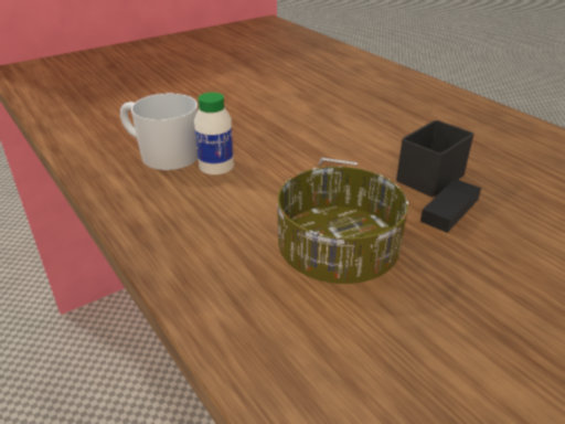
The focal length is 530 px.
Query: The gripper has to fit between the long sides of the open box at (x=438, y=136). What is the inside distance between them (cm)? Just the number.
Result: 5
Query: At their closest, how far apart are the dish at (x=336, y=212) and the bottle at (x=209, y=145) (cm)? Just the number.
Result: 12
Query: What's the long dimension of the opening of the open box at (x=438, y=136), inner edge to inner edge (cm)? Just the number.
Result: 7
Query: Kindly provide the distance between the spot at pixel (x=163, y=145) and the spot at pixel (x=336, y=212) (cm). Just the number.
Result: 22
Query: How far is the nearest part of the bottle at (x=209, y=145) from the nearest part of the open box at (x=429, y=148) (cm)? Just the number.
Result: 20
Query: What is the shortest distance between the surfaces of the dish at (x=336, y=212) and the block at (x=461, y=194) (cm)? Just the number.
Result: 4
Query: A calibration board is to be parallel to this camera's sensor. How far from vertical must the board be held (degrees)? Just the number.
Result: 35
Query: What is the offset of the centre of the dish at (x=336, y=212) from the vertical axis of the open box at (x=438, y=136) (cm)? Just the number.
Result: 18
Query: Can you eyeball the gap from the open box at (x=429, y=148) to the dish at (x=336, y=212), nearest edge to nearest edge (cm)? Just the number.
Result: 8
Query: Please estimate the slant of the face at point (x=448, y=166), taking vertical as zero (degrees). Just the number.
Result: 0
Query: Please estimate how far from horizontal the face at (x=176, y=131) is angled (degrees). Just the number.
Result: 89
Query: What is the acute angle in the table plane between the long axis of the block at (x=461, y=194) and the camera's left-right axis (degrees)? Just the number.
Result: 51
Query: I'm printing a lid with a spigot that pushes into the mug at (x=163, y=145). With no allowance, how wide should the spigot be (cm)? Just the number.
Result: 8
